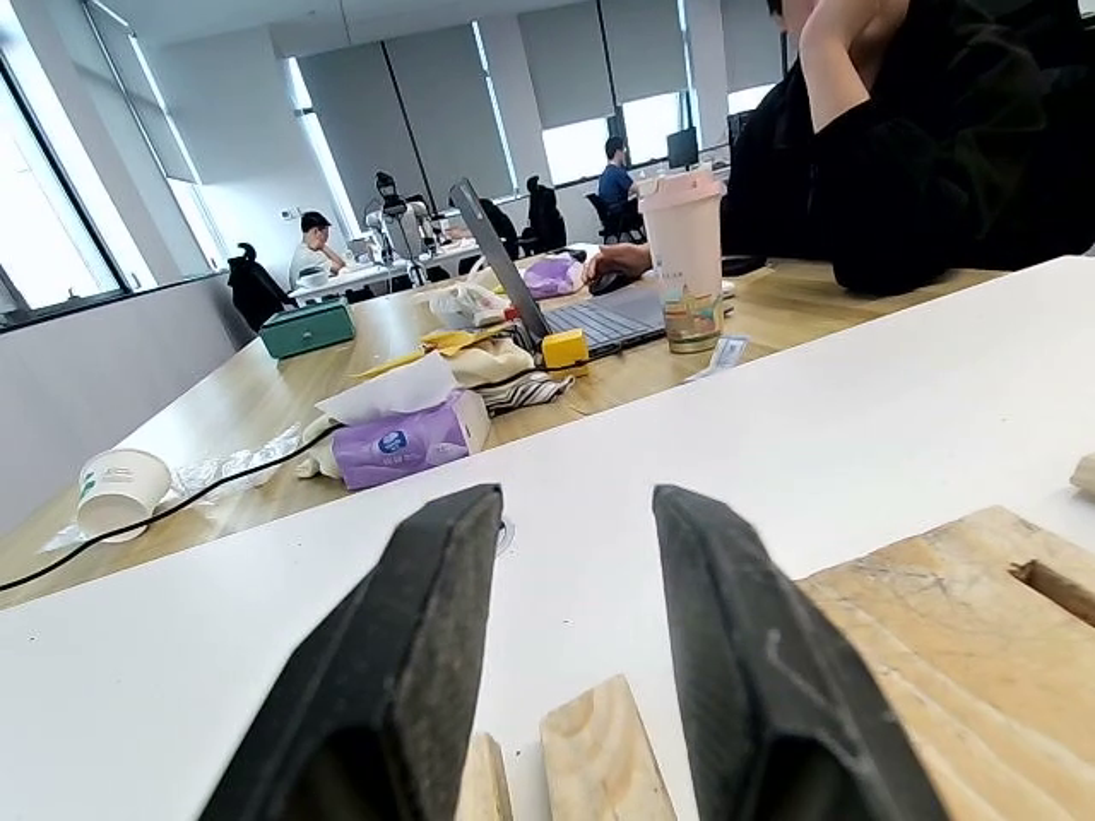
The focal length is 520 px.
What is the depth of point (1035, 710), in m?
0.143
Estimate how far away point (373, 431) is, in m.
0.439
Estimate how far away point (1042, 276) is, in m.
0.493
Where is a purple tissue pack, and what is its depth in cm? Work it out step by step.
Pixel: (397, 445)
Endpoints: (338, 464), (486, 414)
Apparent span = sqrt((486 - 338)^2 + (464 - 414)^2) = 156 px
Actual span ≈ 13.4 cm
Depth = focal length * actual span / apparent span = 520 * 13.4 / 156 = 44.7 cm
